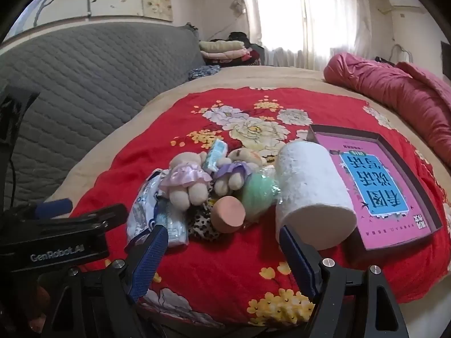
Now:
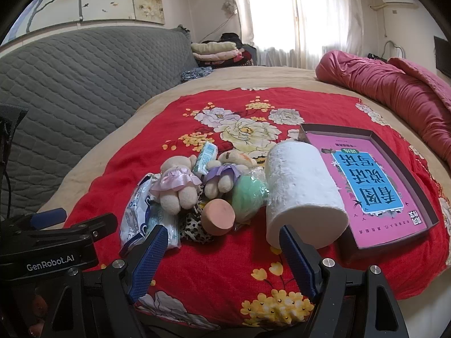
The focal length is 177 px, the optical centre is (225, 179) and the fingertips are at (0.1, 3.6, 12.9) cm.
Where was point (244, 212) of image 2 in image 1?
[254, 210]
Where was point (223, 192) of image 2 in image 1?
[233, 189]
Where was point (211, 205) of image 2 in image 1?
[222, 202]
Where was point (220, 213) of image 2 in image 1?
[230, 210]
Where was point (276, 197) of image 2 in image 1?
[287, 196]
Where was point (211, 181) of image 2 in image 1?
[221, 178]
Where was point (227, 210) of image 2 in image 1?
[237, 208]
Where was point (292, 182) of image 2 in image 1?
[303, 181]
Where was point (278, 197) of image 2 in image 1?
[289, 196]
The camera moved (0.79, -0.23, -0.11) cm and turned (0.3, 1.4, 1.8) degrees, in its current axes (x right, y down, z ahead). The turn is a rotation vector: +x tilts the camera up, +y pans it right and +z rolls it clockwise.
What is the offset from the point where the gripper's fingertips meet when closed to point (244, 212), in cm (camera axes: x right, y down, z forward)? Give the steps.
Match in image 1: (254, 210)
Lens distortion: small
Without the rotation = (254, 210) rotated by (-0.3, -1.4, -1.8) degrees = (251, 210)
Shift in x = 251 - 244 = 7 px, too small to triangulate
Estimated depth ~ 20.7 cm
Right of the camera = (x - centre x) * depth / focal length = (244 - 225) * 20.7 / 177 = 2.2 cm
Down from the camera = (y - centre y) * depth / focal length = (212 - 179) * 20.7 / 177 = 3.9 cm
Offset = (right, down, depth) - fingertips = (2.2, 3.9, 20.7) - (0.1, 3.6, 12.9) = (2.1, 0.3, 7.8) cm
Between the fingers? no
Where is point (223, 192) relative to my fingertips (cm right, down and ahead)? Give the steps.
Match in image 1: (233, 189)
Lens distortion: small
Without the rotation = (233, 189) rotated by (-0.3, -1.4, -1.8) degrees = (229, 190)
Shift in x = 229 - 223 = 6 px, too small to triangulate
Estimated depth ~ 21.7 cm
Right of the camera = (x - centre x) * depth / focal length = (223 - 225) * 21.7 / 177 = -0.2 cm
Down from the camera = (y - centre y) * depth / focal length = (192 - 179) * 21.7 / 177 = 1.6 cm
Offset = (right, down, depth) - fingertips = (-0.2, 1.6, 21.7) - (0.1, 3.6, 12.9) = (-0.3, -2.0, 8.8) cm
Between the fingers? no
